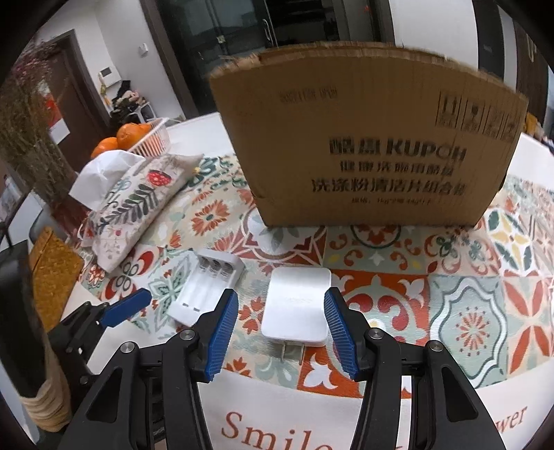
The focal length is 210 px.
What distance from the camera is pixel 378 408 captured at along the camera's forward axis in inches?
1.55

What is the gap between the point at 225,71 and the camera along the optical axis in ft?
0.301

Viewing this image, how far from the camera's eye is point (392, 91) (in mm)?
84

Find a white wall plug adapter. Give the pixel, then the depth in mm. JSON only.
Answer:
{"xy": [298, 312], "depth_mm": 133}

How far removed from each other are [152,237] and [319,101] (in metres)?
0.254

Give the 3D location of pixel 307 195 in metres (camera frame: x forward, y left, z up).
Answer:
(0.165, -0.022, 0.034)

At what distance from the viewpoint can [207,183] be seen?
0.961 feet

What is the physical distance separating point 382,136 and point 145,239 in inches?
11.45

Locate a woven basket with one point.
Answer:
[52,277]

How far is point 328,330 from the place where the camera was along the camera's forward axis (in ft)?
0.399

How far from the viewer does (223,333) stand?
0.083 meters

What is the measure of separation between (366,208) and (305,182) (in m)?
0.057

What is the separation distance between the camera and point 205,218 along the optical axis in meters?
0.245

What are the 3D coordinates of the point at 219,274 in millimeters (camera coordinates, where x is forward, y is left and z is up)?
(184, 54, -32)

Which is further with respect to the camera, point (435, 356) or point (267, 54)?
point (267, 54)

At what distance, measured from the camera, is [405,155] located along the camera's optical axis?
11.6cm

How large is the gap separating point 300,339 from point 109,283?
26.3cm

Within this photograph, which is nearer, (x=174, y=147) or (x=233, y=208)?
(x=233, y=208)

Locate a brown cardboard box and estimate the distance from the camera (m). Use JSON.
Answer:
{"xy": [367, 138], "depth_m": 0.114}

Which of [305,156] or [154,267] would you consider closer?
[305,156]
